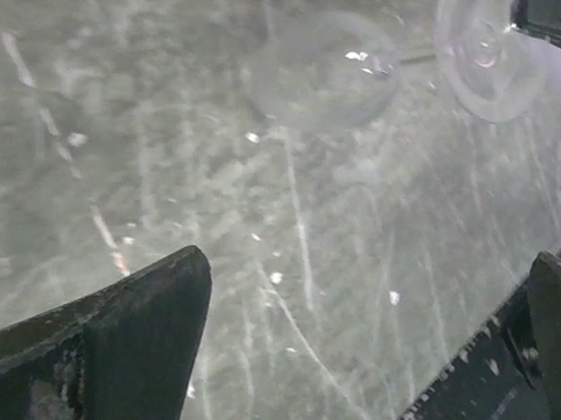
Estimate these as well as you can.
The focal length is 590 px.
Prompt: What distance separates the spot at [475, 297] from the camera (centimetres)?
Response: 49.8 cm from the camera.

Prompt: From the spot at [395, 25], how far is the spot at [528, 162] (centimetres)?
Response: It comes to 22.4 cm.

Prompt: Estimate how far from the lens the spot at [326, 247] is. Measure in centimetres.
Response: 41.5 cm.

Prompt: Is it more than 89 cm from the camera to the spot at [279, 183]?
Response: no

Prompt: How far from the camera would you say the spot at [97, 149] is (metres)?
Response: I'd say 0.339 m.

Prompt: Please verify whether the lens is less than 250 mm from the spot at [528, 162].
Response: no

